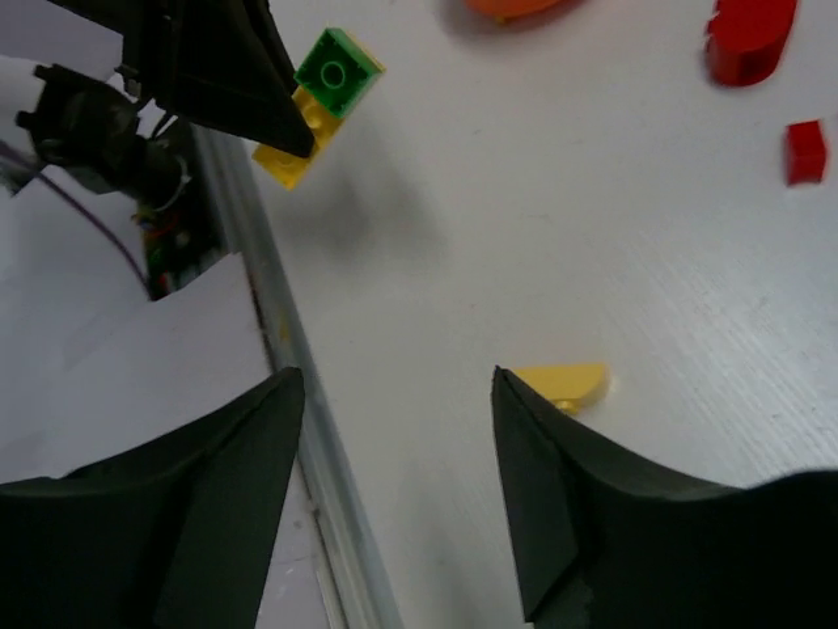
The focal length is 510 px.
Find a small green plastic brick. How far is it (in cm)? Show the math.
Position in the image: (335, 72)
Edges: (316, 97), (358, 45)
Apparent size = sqrt((358 - 316)**2 + (97 - 45)**2) = 67 px
Physical size ~ 3.6 cm
Depth = focal length * physical size / apparent size = 510 * 3.6 / 67 = 27.4 cm
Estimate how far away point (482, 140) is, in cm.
39.9
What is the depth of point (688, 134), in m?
0.326
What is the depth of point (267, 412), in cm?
11.7
